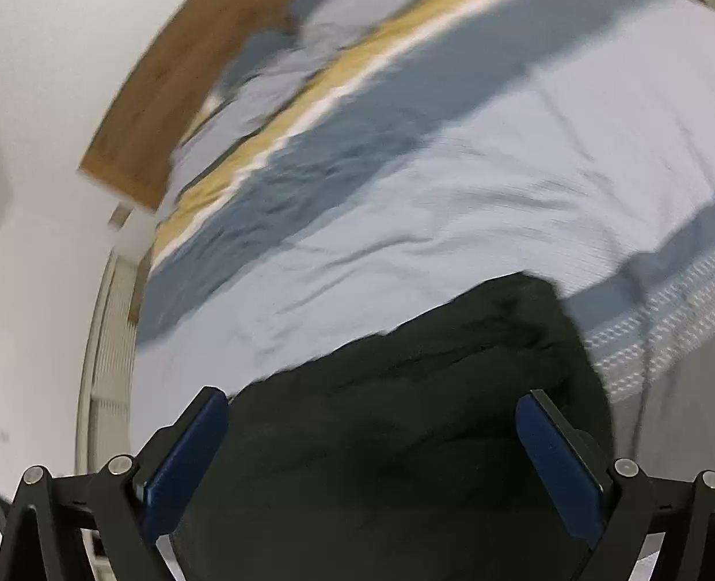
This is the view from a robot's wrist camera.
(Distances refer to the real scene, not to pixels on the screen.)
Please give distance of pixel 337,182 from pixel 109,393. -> 152.3 centimeters
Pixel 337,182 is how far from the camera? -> 58.1 centimeters
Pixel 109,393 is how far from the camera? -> 133.6 centimeters
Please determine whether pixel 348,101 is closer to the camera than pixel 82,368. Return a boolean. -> true
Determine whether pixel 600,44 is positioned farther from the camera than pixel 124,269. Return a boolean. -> false
